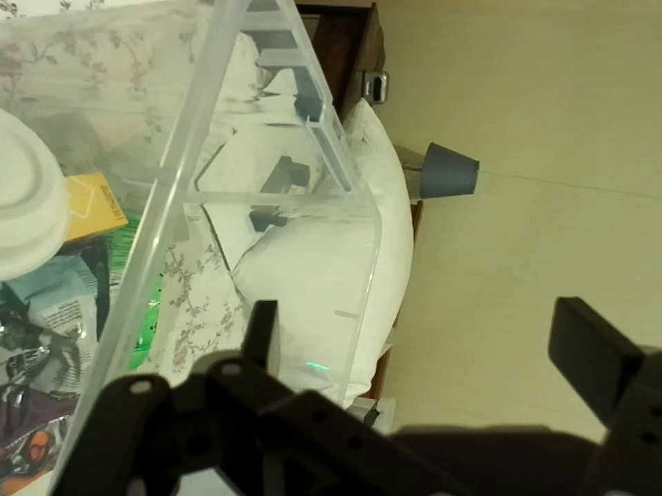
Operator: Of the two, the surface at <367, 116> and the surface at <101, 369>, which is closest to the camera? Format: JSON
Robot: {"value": "surface at <101, 369>"}
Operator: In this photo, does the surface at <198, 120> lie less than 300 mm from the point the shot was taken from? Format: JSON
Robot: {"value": true}
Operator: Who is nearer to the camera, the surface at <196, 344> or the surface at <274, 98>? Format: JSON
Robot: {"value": "surface at <274, 98>"}
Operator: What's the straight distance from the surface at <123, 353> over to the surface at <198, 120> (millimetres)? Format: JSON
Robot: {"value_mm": 86}
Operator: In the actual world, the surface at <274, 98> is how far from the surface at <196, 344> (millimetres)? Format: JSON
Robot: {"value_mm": 508}
